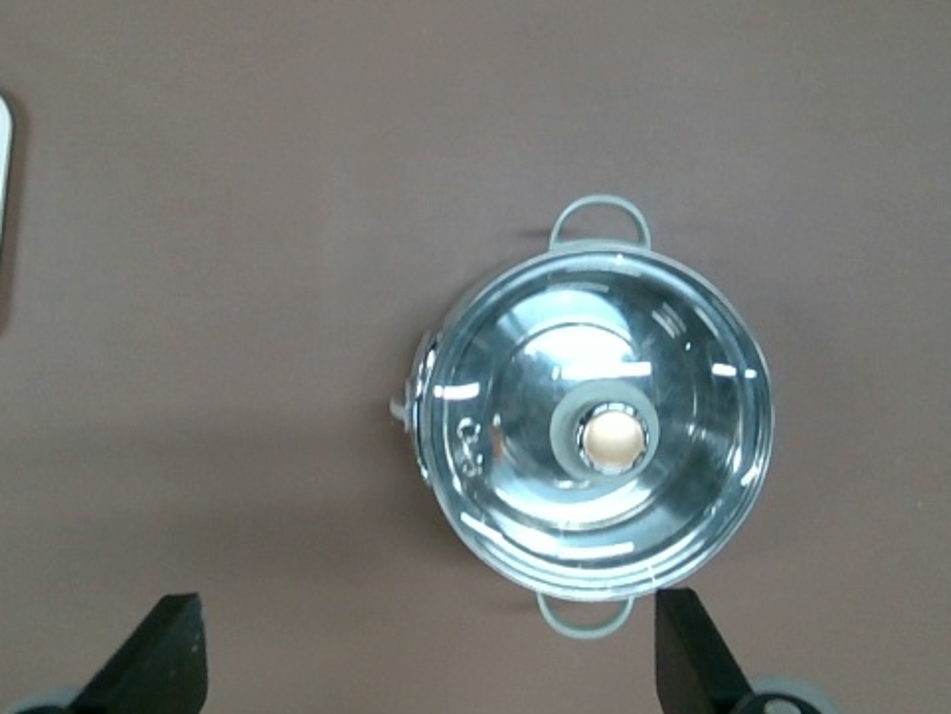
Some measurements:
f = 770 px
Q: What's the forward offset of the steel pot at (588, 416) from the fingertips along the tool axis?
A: 30.8 cm
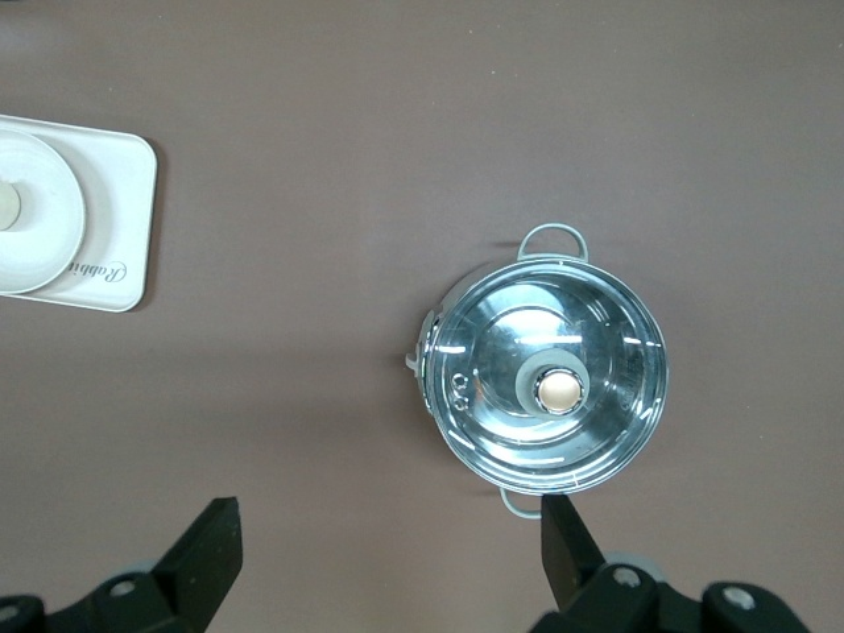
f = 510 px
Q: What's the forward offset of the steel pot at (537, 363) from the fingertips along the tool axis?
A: 31.4 cm
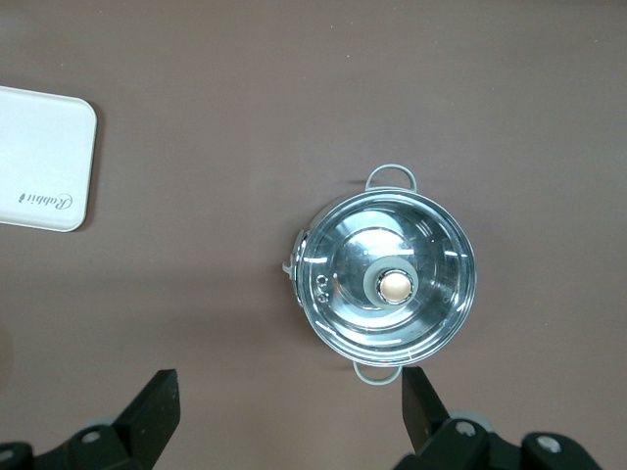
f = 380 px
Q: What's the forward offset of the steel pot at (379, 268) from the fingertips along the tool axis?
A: 31.2 cm
